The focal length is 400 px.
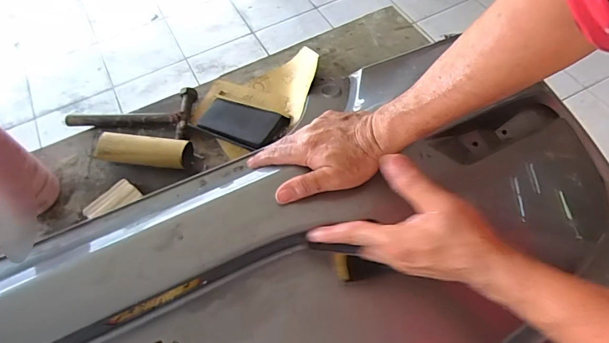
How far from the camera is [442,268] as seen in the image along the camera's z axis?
354 millimetres

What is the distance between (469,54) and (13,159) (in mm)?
568

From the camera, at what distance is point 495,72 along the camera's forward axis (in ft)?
1.078

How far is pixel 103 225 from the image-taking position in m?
0.500

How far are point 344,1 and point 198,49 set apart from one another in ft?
2.136

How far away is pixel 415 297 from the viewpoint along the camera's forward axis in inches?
17.51

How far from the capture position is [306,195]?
0.427 meters

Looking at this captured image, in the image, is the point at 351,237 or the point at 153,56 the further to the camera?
the point at 153,56

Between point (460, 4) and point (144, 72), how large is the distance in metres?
1.297

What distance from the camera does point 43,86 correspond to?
1.563 metres

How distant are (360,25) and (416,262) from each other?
1.759ft

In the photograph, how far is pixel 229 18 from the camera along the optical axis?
65.96 inches

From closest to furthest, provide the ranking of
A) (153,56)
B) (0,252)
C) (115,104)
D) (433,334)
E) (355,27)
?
(433,334), (0,252), (355,27), (115,104), (153,56)

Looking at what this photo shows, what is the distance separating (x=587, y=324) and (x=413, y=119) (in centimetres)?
21.4

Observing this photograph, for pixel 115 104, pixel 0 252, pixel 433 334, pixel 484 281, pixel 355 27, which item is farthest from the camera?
pixel 115 104

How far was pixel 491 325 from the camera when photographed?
1.413ft

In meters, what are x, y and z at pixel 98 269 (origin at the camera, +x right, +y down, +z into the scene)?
(-0.203, 0.096, 0.394)

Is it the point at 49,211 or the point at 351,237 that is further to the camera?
the point at 49,211

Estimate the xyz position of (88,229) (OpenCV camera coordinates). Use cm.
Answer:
(-26.8, 7.2, 49.9)

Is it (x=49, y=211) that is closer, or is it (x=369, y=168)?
(x=369, y=168)

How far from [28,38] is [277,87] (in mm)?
1419

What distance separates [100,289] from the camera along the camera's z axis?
0.389m

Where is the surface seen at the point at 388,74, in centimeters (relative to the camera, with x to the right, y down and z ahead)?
(12.8, -14.8, 61.4)
